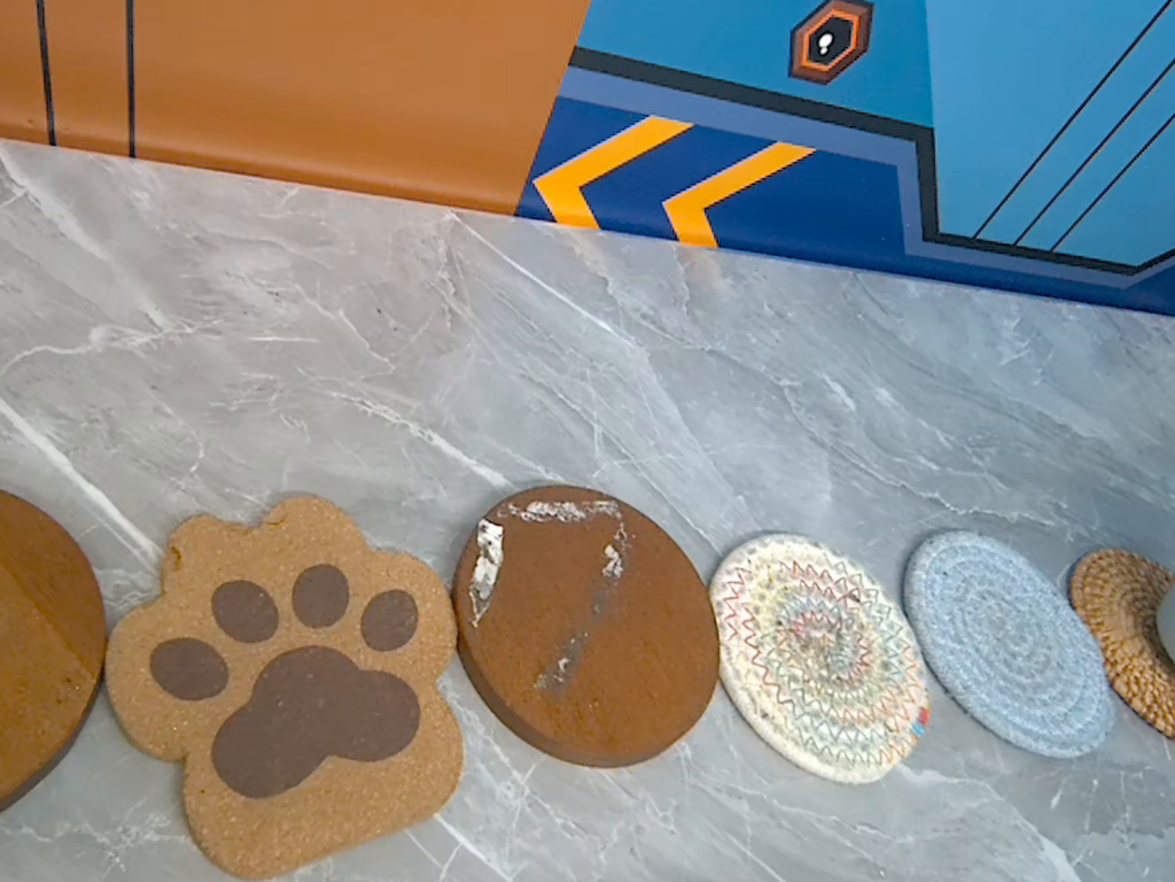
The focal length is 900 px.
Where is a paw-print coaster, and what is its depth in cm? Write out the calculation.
Location: (275, 669)
Edges: (130, 737), (452, 614)
Size in pixels = √((452 − 130)² + (737 − 614)²) = 345 px
Real size ≈ 11.2 cm
Depth = focal length × real size / size in pixels = 900 × 11.2 / 345 = 29.2 cm
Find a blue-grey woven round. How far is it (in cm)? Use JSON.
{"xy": [998, 630], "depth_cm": 42.2}
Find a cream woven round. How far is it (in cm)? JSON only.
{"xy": [820, 664], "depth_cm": 37.8}
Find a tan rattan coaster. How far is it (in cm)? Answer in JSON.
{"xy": [1115, 585], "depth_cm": 47.2}
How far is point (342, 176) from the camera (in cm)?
47.7
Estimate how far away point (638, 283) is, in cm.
49.0
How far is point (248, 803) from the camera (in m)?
0.276
